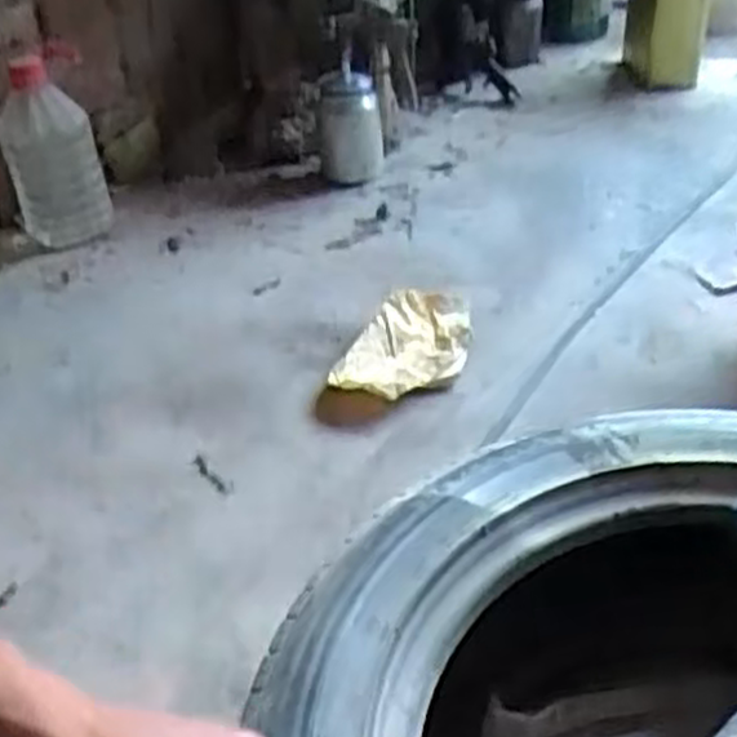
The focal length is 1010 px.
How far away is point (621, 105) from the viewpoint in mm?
1611

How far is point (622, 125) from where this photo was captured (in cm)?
154.7

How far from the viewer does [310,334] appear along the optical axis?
1202mm

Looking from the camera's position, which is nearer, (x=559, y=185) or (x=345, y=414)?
(x=345, y=414)

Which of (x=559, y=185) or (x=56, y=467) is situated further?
(x=559, y=185)

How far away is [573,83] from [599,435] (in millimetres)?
1196

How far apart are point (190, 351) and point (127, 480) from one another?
22.7cm

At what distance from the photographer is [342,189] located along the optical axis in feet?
4.97

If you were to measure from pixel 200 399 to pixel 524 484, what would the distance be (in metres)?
0.56

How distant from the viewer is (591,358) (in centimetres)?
112.6

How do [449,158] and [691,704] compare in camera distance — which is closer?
[691,704]

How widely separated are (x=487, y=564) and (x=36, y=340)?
783mm

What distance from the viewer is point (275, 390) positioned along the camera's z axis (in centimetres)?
113.3

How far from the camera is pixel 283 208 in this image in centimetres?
150.0

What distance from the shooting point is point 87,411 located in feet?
3.81

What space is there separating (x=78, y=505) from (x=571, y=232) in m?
0.72

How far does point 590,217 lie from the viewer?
1353mm

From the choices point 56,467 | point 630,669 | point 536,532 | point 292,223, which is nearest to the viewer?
point 536,532

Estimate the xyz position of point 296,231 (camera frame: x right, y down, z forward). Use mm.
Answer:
(-103, -194, 1424)

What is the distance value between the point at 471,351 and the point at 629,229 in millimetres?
327

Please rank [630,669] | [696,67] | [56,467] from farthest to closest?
1. [696,67]
2. [56,467]
3. [630,669]

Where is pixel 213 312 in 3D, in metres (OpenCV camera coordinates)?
(-0.198, -0.071, 1.284)

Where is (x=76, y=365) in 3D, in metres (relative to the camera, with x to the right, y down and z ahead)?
(-0.355, -0.003, 1.227)
